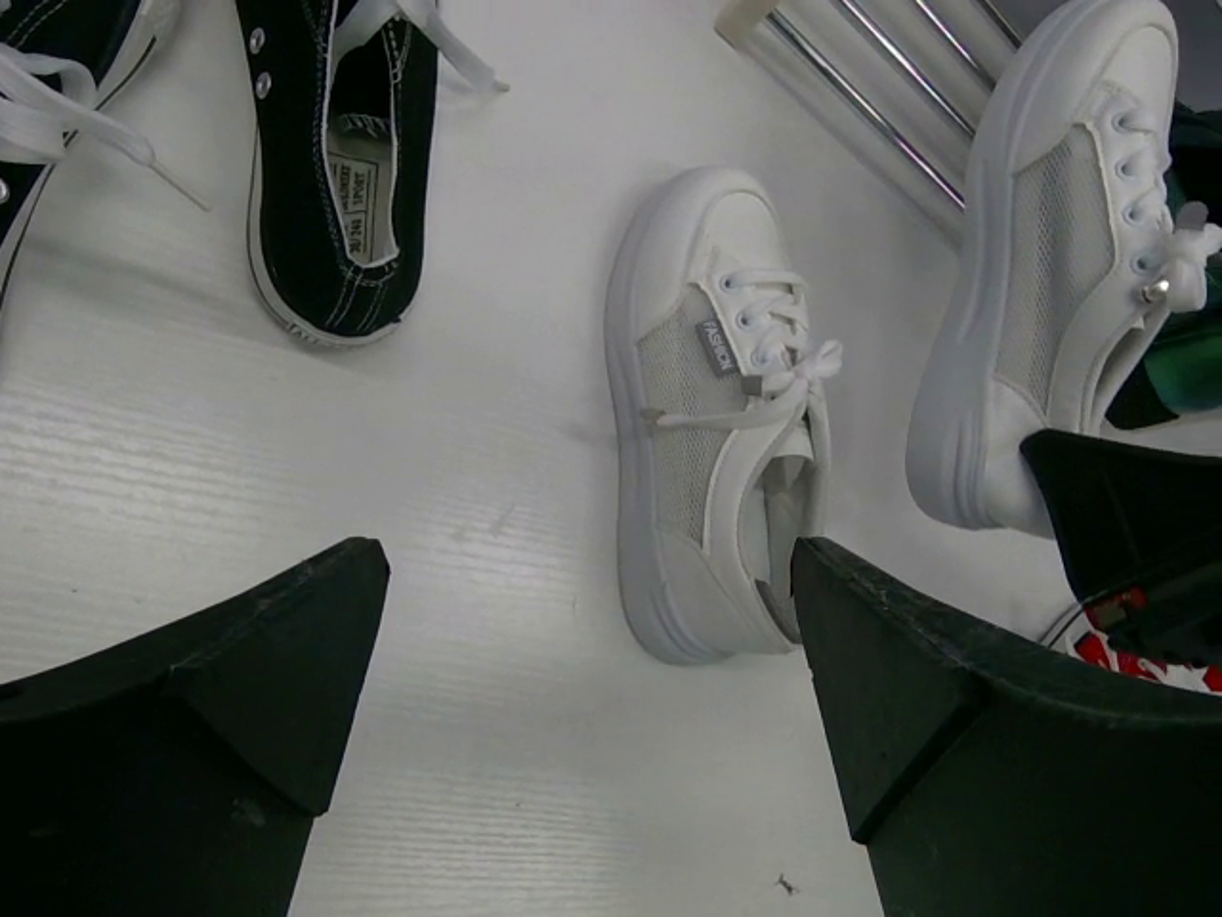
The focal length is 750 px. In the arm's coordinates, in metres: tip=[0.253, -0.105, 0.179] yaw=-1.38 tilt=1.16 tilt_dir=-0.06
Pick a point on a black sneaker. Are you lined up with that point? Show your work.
Black sneaker: at (333, 81)
Going straight down, the gripper lands at: (387, 589)
Gap right in the image ~ -0.041 m
Gap up in the image ~ 0.180 m
Image right, in the arm's axes = (cos(yaw), sin(yaw)) = (cos(-1.38), sin(-1.38)) = (0.190, -0.982)
Image up, in the arm's axes = (-sin(yaw), cos(yaw)) = (0.982, 0.190)
Move = gap right * image right + gap up * image up = -0.041 * (0.190, -0.982) + 0.180 * (0.982, 0.190) = (0.169, 0.074) m
New position = tip + move = (0.253, -0.105) + (0.169, 0.074) = (0.422, -0.031) m
Distance to move = sqrt(0.169**2 + 0.074**2) = 0.184 m
Lined up (within 0.02 m)? 0.184 >= 0.02, so no
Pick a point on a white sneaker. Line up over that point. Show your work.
White sneaker: at (715, 362)
Going straight down, the gripper lands at: (387, 589)
Gap right in the image ~ 0.120 m
Gap up in the image ~ 0.096 m
Image right, in the arm's axes = (cos(yaw), sin(yaw)) = (cos(-1.38), sin(-1.38)) = (0.190, -0.982)
Image up, in the arm's axes = (-sin(yaw), cos(yaw)) = (0.982, 0.190)
Move = gap right * image right + gap up * image up = 0.120 * (0.190, -0.982) + 0.096 * (0.982, 0.190) = (0.117, -0.100) m
New position = tip + move = (0.253, -0.105) + (0.117, -0.100) = (0.370, -0.205) m
Distance to move = sqrt(0.117**2 + (-0.100)**2) = 0.154 m
Lined up to begin with (within 0.02 m)? 0.154 >= 0.02, so no
